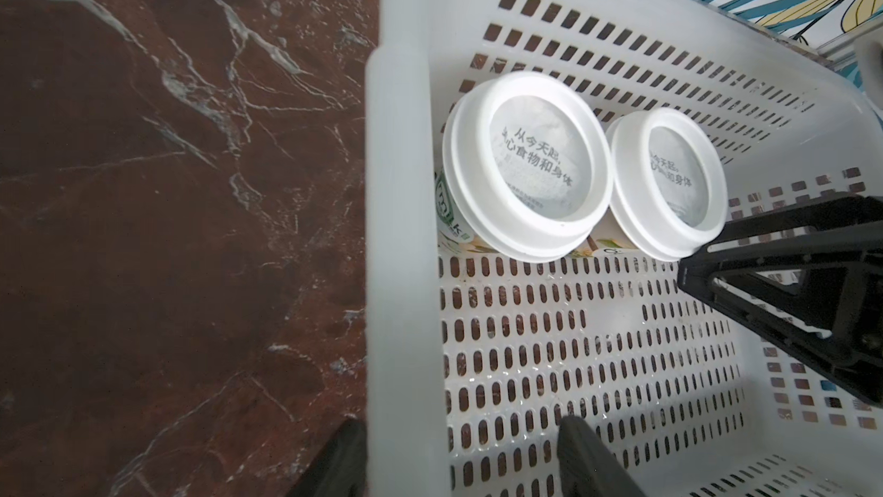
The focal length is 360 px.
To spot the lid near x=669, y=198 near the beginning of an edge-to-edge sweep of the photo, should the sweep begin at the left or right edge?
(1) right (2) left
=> (1)
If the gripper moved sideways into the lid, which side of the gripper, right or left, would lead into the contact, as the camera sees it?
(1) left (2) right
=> (2)
